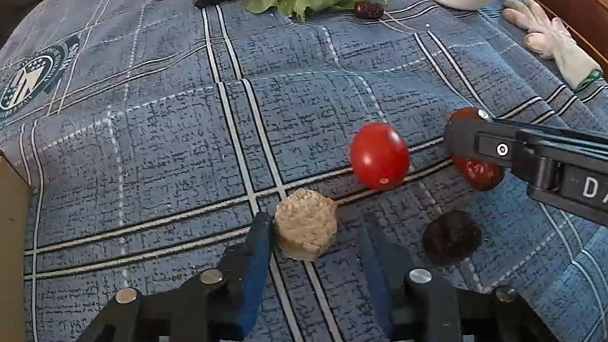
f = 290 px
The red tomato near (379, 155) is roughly 0.027m across.
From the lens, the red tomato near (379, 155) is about 0.125m away.
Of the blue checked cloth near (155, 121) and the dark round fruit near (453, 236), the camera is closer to the dark round fruit.
